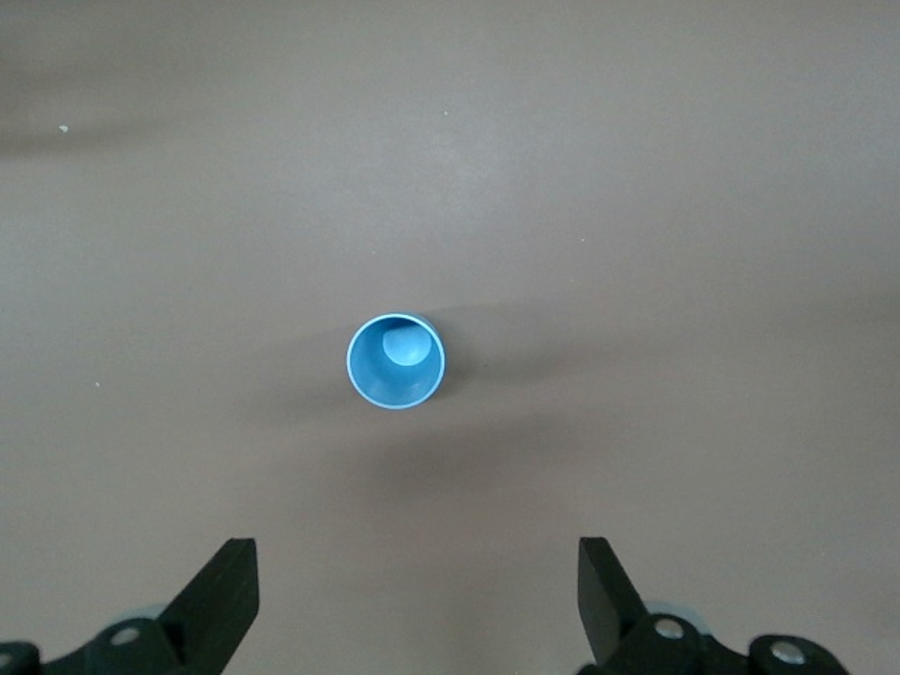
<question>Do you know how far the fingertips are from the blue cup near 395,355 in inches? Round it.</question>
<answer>15 inches.</answer>
